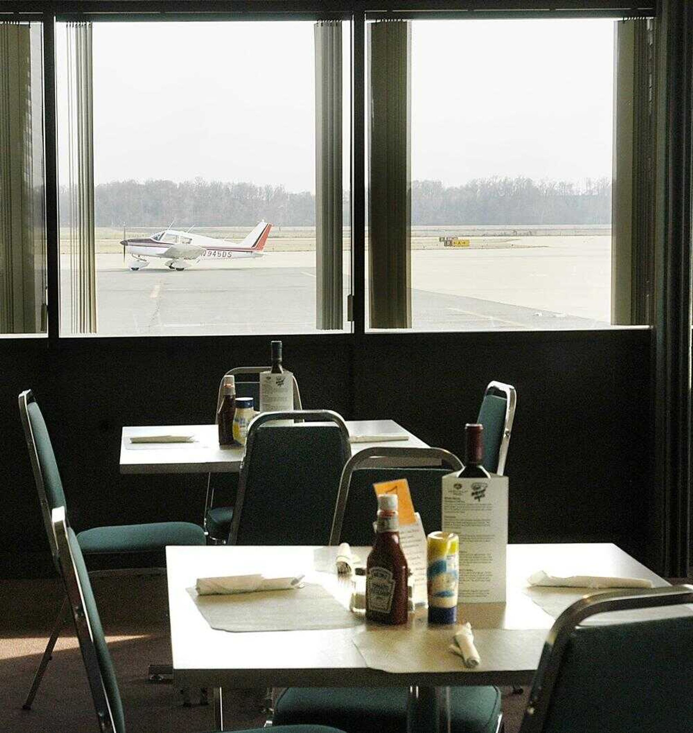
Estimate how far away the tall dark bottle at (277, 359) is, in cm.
396.3
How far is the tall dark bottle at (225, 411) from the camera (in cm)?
413.7
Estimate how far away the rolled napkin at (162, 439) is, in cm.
415.6
